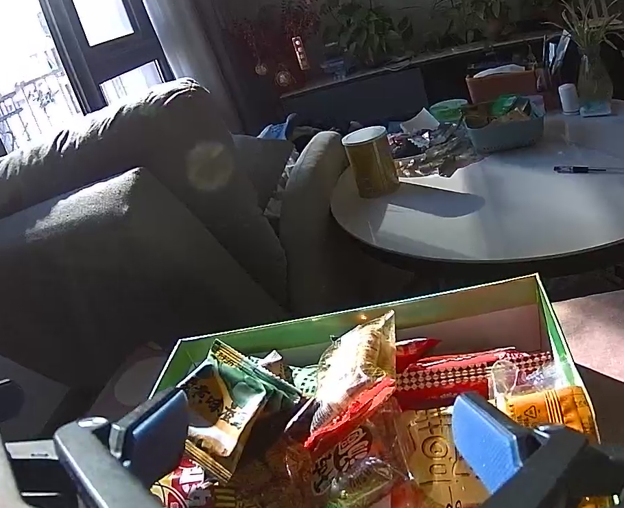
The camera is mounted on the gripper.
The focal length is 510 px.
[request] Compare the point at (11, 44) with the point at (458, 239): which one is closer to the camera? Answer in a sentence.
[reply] From the camera's viewpoint, the closer of the point at (11, 44) and the point at (458, 239) is the point at (458, 239).
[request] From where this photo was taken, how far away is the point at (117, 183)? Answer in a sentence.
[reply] The z-distance from the camera to the point at (117, 183) is 0.513 metres.
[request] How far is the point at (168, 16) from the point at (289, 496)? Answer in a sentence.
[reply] The segment joining the point at (168, 16) and the point at (289, 496) has a length of 2.268 metres.
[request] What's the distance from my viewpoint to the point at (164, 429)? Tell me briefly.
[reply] The point at (164, 429) sits 0.106 metres from the camera.
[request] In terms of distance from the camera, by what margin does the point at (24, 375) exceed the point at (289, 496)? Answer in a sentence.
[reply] The extra depth of the point at (24, 375) over the point at (289, 496) is 0.912 metres.
